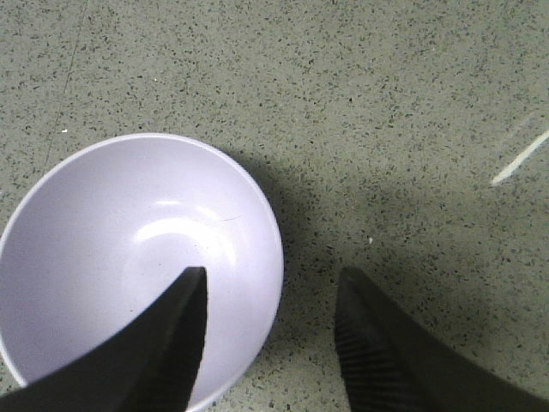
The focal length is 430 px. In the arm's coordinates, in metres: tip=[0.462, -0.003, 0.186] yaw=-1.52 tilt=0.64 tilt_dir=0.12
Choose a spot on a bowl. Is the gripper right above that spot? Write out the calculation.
Bowl: pixel (143, 206)
Where the gripper would land: (280, 303)
Error right in the image ~ -0.079 m
Error up in the image ~ 0.054 m
Image right, in the arm's axes = (cos(yaw), sin(yaw)) = (cos(-1.52), sin(-1.52)) = (0.051, -0.999)
Image up, in the arm's axes = (-sin(yaw), cos(yaw)) = (0.999, 0.051)
Move = error right * image right + error up * image up = -0.079 * (0.051, -0.999) + 0.054 * (0.999, 0.051) = (0.050, 0.082) m
Goal = tip + move = (0.462, -0.003) + (0.050, 0.082) = (0.512, 0.079) m
Distance to move = sqrt(0.050**2 + 0.082**2) = 0.096 m
Lined up (within 0.02 m)? 0.096 >= 0.02, so no
